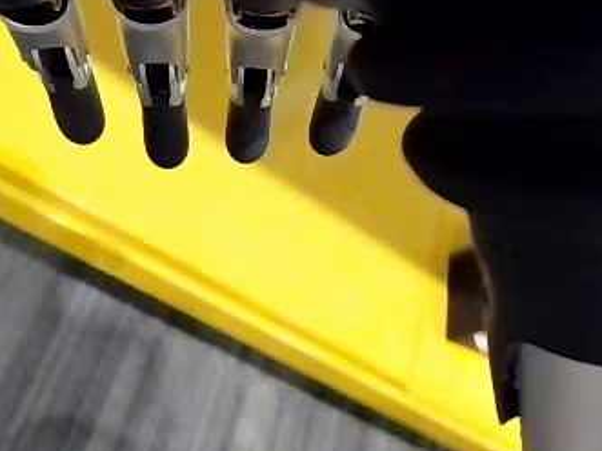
<question>In terms of depth, which comes first from the camera: the surface at (339, 210) or the surface at (139, 64)? Reply in plain English.</question>
<answer>Between the surface at (339, 210) and the surface at (139, 64), the one closer to the camera is the surface at (139, 64).</answer>
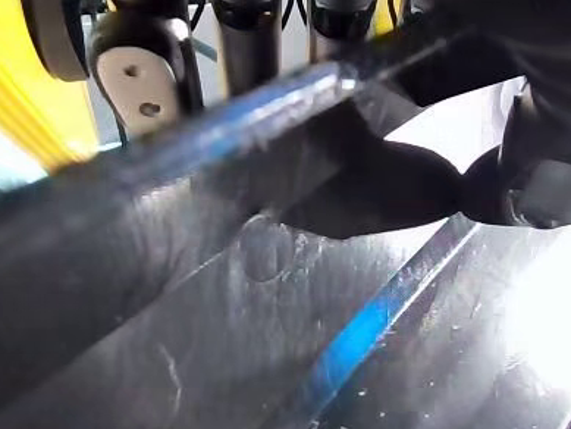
<question>In terms of depth, which comes first from the camera: the surface at (121, 172) or the surface at (103, 365)? Reply in plain English.</question>
<answer>Between the surface at (121, 172) and the surface at (103, 365), the one closer to the camera is the surface at (121, 172).</answer>
